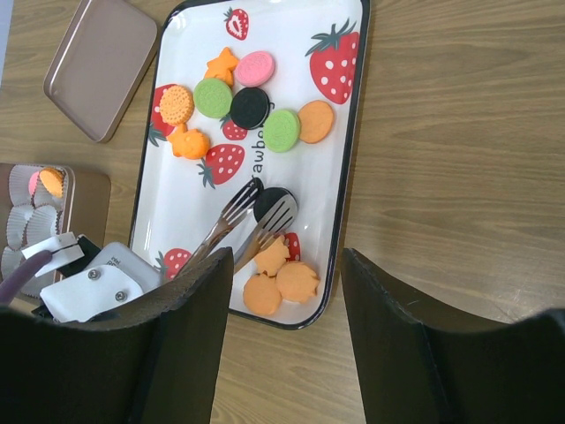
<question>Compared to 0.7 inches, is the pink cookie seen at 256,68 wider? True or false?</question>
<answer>True.</answer>
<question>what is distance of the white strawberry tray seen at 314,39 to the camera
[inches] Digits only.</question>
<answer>13.8</answer>
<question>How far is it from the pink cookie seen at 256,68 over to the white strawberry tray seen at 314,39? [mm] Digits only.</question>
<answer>67</answer>
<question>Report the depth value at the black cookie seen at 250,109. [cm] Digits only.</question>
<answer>36.8</answer>
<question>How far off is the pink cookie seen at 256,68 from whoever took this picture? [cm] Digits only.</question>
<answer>36.6</answer>
